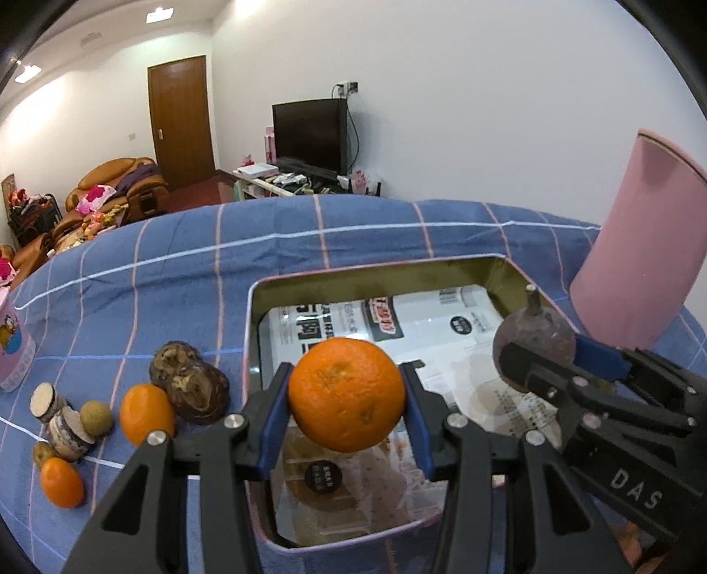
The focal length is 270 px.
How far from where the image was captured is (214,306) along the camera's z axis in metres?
0.199

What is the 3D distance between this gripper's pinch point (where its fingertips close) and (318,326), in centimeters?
6.4

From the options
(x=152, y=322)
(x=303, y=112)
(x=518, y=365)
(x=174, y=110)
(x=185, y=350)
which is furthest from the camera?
(x=174, y=110)

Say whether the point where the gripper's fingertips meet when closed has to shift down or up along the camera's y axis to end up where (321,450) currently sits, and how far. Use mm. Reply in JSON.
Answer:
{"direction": "down", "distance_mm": 44}

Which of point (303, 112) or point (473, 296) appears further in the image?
point (303, 112)

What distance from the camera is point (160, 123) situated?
2.508 m

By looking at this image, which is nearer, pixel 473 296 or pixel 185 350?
pixel 185 350

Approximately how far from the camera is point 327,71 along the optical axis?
48.32 inches

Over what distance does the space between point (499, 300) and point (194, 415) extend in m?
0.248

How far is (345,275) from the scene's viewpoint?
180mm

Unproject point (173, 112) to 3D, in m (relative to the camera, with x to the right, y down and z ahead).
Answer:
(-2.443, -2.698, 2.551)

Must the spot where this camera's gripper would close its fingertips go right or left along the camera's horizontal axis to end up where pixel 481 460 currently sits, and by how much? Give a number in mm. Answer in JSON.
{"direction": "right", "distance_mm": 37}

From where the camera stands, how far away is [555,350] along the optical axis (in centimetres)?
10.0

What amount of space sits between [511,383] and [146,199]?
332.4 cm

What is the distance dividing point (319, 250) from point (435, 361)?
4.82 inches

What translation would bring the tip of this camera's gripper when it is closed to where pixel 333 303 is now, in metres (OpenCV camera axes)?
(-0.008, -0.033, 0.066)

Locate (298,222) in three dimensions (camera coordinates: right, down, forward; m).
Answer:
(-0.039, -0.066, 0.217)

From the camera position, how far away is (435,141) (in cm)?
100.1

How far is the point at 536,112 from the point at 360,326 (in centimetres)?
104.9

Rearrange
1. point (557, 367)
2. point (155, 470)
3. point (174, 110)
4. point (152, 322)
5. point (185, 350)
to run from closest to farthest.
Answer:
point (155, 470), point (557, 367), point (185, 350), point (152, 322), point (174, 110)

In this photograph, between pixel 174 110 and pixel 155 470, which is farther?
pixel 174 110

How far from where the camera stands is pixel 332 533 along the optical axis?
3.67 inches

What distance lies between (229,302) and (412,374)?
15.6 cm

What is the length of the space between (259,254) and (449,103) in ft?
3.769

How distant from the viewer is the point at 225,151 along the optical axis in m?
3.084

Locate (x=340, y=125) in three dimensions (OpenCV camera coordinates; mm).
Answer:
(-22, -923, 1199)

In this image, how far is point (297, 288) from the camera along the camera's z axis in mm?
176
